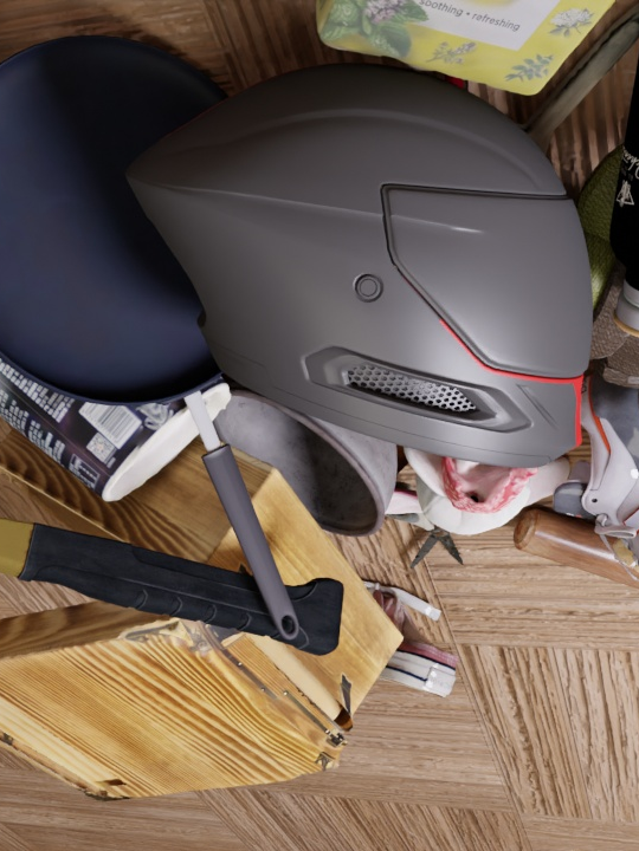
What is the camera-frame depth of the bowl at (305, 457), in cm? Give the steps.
Opposite edges: (215, 423), (394, 488)
Real size parallel to the image plane ≈ 13.1 cm
Size in the image = sqrt((394 - 215)^2 + (488 - 423)^2) = 190 px
Focal length ≈ 1090 px
Depth = focal length * real size / size in the image = 1090 * 13.1 / 190 = 75.2 cm
